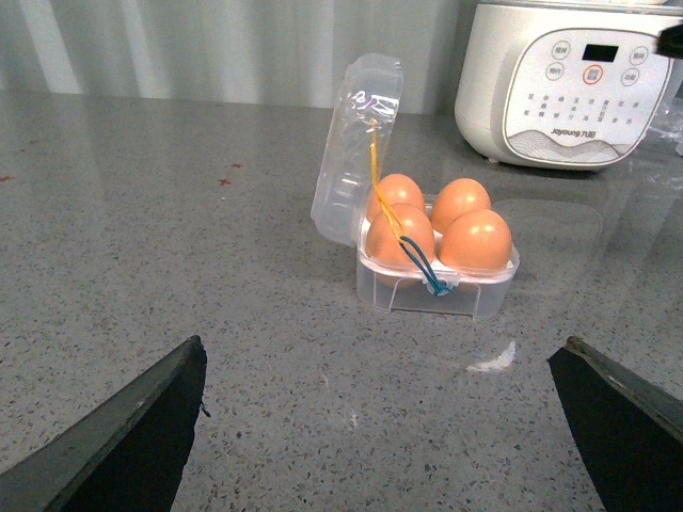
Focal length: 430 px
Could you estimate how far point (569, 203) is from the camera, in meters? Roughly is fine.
0.43 meters.
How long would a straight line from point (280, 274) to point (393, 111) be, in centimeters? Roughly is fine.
14 centimeters.
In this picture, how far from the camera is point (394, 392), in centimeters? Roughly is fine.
21 centimeters.
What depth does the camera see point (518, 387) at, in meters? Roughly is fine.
0.22 meters.
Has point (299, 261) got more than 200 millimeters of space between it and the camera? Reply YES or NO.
YES.
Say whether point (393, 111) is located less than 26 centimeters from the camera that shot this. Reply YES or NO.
YES.
